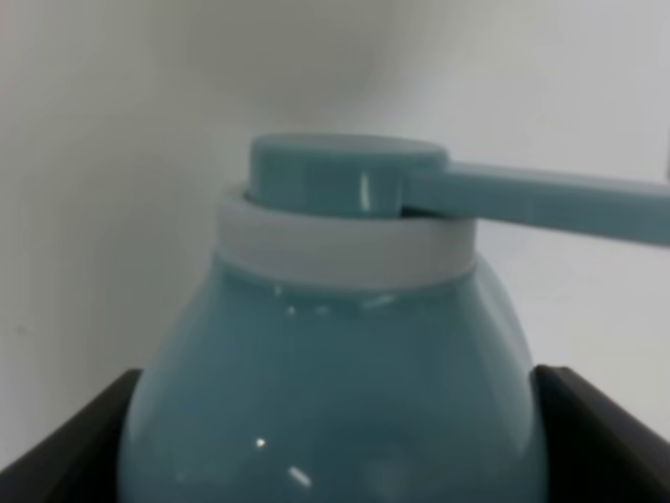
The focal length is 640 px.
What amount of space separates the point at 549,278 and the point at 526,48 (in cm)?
8.6

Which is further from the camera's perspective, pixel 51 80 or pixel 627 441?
pixel 51 80

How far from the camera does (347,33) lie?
227 mm

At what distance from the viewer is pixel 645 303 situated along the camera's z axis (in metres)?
0.248

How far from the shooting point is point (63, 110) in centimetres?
24.8

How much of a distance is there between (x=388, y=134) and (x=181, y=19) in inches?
3.38

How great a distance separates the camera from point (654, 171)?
23.3 cm

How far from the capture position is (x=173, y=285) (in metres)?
0.267

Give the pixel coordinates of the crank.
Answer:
(533,198)

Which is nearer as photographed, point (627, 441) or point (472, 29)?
point (627, 441)

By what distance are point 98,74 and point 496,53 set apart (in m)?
0.147

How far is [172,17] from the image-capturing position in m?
0.233

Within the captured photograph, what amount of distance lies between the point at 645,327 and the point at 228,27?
0.639 ft

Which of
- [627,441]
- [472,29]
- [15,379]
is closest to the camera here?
[627,441]

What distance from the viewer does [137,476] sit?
98 mm

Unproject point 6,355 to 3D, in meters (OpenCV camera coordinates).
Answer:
(-0.146, 0.046, 0.285)

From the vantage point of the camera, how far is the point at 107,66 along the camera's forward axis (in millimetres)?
240

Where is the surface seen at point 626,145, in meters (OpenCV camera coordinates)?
(0.104, -0.039, 0.231)
